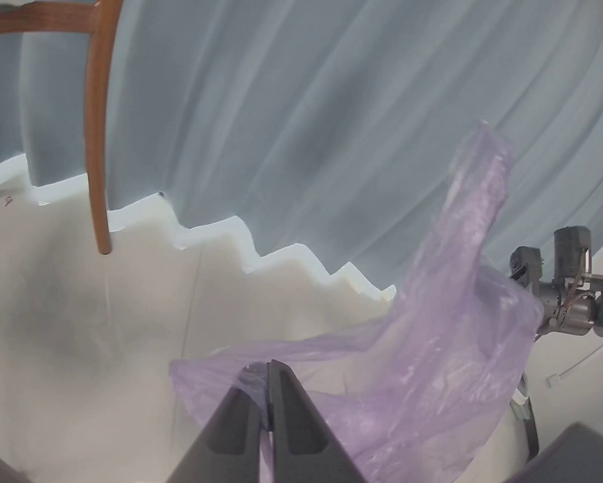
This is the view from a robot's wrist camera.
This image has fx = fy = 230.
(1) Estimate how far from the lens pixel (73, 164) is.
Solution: 10.5 in
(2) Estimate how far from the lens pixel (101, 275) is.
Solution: 11.9 in
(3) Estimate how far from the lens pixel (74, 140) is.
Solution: 9.4 in
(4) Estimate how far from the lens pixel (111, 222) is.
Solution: 14.7 in
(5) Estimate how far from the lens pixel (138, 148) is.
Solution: 11.8 in
